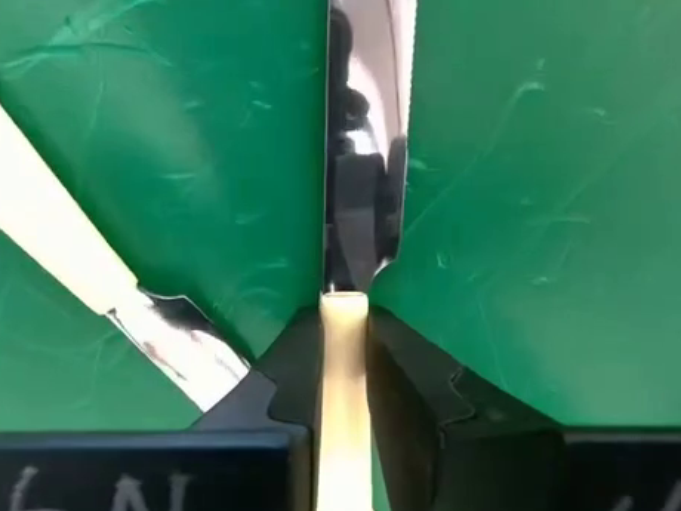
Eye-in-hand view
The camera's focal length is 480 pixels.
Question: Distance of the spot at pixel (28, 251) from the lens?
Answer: approximately 0.094 m

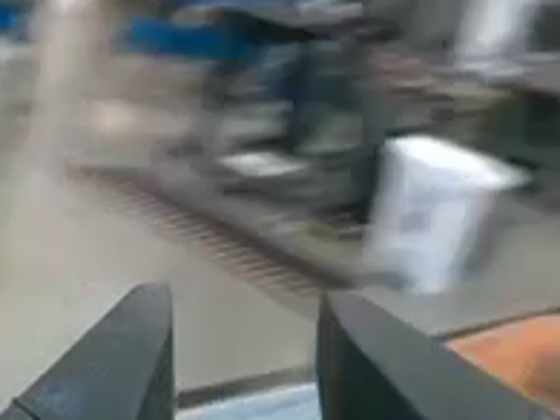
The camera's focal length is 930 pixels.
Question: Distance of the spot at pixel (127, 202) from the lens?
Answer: approximately 4.131 m

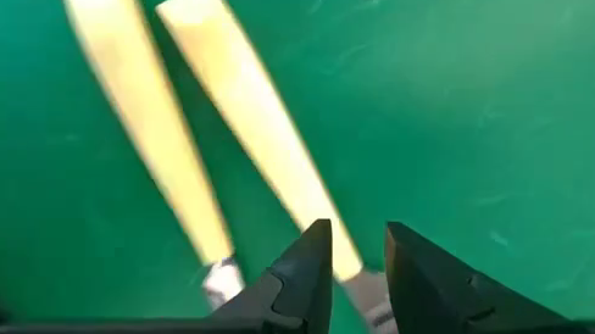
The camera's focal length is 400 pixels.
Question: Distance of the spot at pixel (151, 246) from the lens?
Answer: approximately 0.152 m

